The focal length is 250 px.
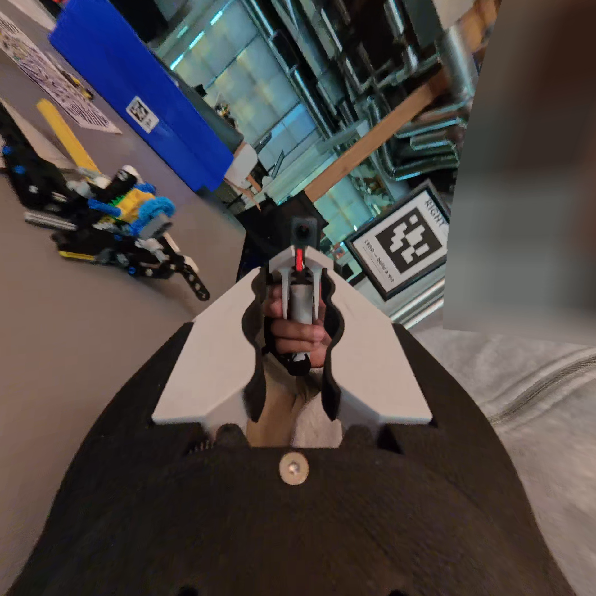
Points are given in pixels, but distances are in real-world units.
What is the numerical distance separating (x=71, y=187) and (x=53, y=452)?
151mm

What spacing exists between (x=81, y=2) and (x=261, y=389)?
58.1cm

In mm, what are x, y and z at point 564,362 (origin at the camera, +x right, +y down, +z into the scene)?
(206, 50, 193)

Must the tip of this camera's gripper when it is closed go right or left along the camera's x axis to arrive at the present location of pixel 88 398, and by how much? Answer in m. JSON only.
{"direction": "left", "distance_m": 0.091}

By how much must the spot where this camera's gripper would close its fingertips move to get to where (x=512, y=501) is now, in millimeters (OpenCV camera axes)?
(42, 54, -104)

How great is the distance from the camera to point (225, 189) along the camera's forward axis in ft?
12.992

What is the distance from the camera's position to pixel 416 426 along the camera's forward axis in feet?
0.203

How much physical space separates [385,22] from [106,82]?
4189 mm

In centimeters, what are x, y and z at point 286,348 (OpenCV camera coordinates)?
(-1.3, 5.4, 26.9)

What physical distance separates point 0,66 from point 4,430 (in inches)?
12.78

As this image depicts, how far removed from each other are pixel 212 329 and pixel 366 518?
6.9 cm

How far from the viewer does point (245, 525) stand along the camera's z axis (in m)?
0.043

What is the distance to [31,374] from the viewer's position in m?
0.098

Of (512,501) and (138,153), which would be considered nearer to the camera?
(512,501)

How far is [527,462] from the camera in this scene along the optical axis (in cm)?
16.1

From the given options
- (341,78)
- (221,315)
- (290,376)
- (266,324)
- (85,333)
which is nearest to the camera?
(221,315)

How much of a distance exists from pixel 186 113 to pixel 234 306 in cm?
46.9

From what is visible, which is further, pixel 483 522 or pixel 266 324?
pixel 266 324

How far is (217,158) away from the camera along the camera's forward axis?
0.457 m

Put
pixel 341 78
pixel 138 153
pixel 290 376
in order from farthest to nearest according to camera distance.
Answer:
pixel 341 78
pixel 138 153
pixel 290 376

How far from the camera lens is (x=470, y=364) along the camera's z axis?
0.777ft

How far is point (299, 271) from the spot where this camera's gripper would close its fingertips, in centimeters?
13.9

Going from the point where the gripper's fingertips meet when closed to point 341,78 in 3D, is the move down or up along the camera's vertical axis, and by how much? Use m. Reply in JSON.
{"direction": "up", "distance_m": 3.793}

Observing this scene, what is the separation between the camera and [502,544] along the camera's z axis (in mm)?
41

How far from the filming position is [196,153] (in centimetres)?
45.0

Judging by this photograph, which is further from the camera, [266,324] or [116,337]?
[266,324]

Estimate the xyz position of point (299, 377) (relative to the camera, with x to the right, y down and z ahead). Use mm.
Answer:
(2, 106, 332)
